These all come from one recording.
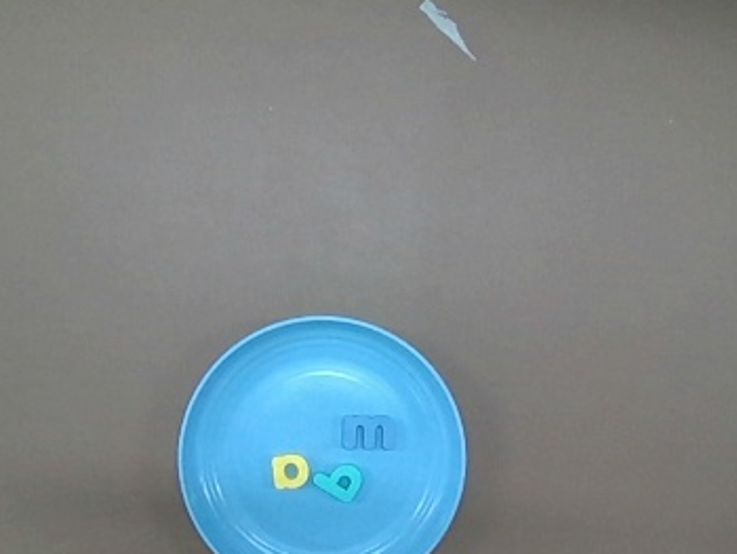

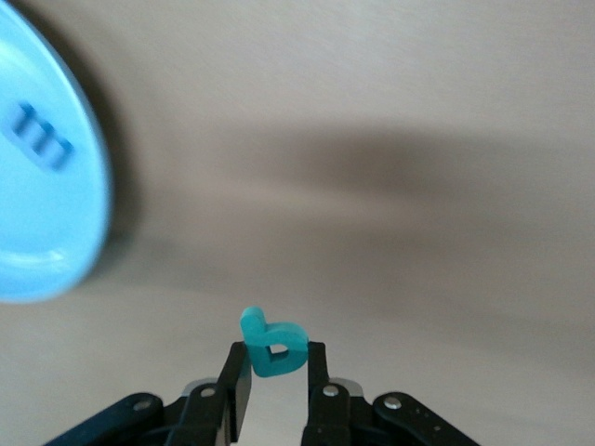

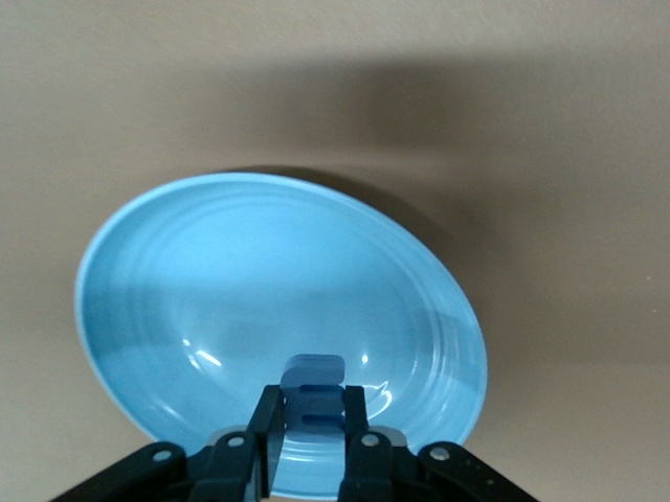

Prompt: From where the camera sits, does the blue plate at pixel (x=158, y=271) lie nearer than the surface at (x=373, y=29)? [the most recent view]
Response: no

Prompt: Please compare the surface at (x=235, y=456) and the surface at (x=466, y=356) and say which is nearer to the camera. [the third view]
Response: the surface at (x=235, y=456)

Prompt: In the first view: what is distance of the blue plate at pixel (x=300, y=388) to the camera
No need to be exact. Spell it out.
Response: fifty-seven centimetres

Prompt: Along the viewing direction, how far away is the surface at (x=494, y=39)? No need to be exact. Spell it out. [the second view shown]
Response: sixteen centimetres

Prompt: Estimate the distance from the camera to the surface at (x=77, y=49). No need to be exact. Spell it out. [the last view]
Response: sixteen centimetres

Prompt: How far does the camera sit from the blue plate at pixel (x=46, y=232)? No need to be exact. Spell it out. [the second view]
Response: twenty-four centimetres

